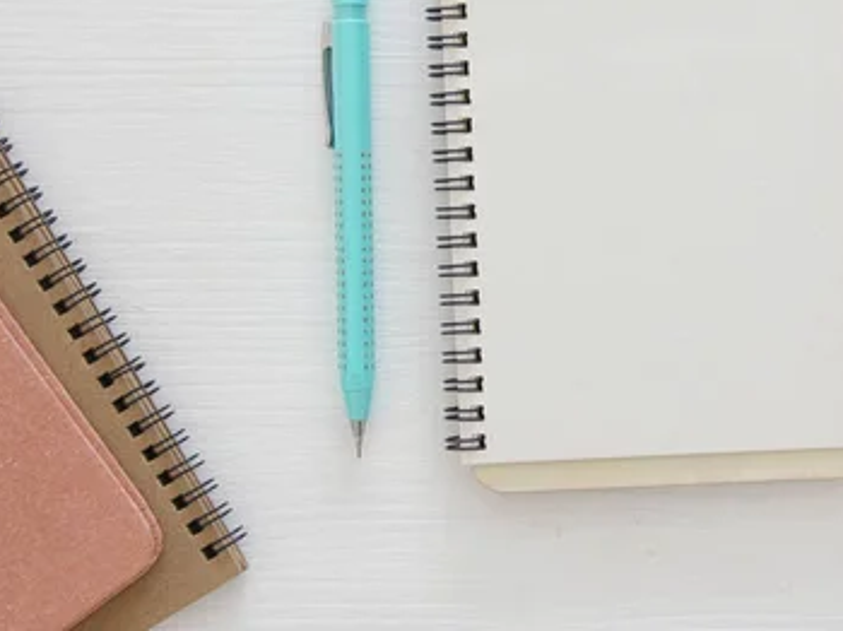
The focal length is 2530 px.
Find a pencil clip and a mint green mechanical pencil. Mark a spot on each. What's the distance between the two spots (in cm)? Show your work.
Pencil clip: at (328, 83), depth ~ 73.4 cm
Mint green mechanical pencil: at (355, 186), depth ~ 73.1 cm
Difference across the image ~ 3.1 cm
Depth difference = 73.4 - 73.1 = 0.3 cm
Straight-line distance = sqrt(difference across the image**2 + depth difference**2) = sqrt(3.1**2 + 0.3**2) = 3.1 cm
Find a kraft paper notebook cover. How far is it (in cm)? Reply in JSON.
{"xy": [663, 189], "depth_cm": 72.6}
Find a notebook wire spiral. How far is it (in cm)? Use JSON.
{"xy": [454, 198], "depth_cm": 73.0}
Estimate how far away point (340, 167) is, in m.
0.73
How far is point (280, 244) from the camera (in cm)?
74.0
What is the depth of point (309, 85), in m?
0.74
